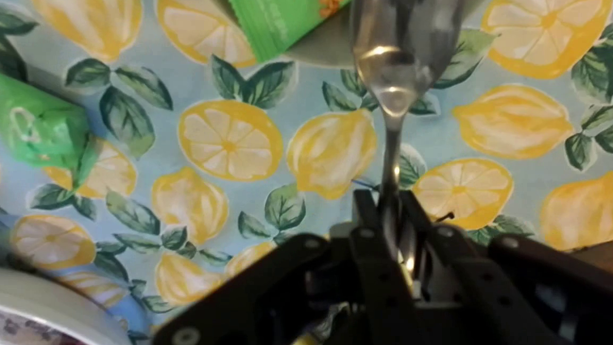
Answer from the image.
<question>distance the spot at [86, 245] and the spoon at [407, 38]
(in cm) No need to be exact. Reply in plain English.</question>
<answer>As the crow flies, the spot at [86, 245] to the spoon at [407, 38] is 37 cm.</answer>
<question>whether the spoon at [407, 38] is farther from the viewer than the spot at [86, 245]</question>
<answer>No.</answer>
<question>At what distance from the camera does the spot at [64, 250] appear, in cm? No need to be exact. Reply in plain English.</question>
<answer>Along the camera's viewing axis, the spot at [64, 250] is 39 cm out.</answer>
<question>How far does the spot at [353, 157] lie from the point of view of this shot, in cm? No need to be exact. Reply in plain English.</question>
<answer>From where the picture was taken, the spot at [353, 157] is about 30 cm away.</answer>
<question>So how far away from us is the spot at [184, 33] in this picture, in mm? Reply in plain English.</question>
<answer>In camera coordinates, the spot at [184, 33] has a depth of 247 mm.</answer>
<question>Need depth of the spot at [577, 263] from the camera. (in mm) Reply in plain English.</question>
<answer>The spot at [577, 263] is at a depth of 109 mm.</answer>
